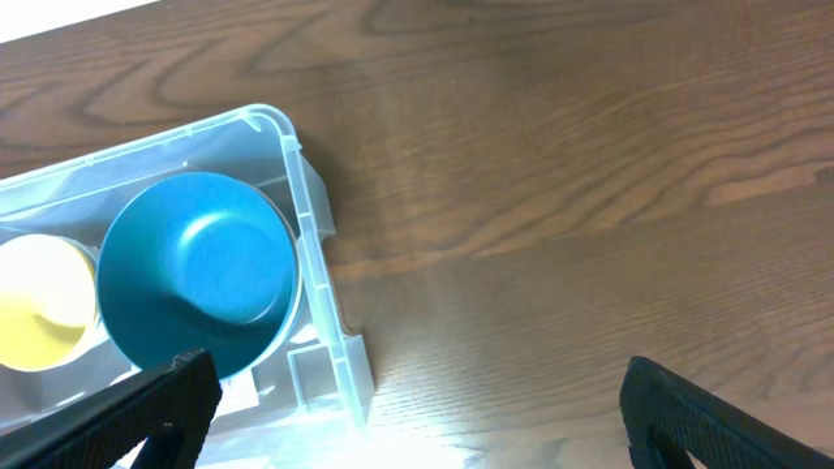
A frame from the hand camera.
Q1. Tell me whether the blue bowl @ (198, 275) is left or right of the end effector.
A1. left

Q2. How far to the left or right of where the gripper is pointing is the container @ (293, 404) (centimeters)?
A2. left 11.8 centimeters

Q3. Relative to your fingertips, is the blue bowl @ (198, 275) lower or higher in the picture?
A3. higher

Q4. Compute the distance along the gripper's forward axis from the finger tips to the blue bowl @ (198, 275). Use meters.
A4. 0.270 meters

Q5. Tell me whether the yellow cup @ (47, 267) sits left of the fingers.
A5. yes

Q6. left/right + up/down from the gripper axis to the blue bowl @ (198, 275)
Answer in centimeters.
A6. left 20.3 centimeters, down 12.9 centimeters

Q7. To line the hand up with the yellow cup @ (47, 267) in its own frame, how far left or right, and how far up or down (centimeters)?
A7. left 33.5 centimeters, down 11.6 centimeters

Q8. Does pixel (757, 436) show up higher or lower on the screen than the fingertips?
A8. lower

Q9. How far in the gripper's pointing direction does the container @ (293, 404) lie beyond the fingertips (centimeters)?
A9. 23.3 centimeters

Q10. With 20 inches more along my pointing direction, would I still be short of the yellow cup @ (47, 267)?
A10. no

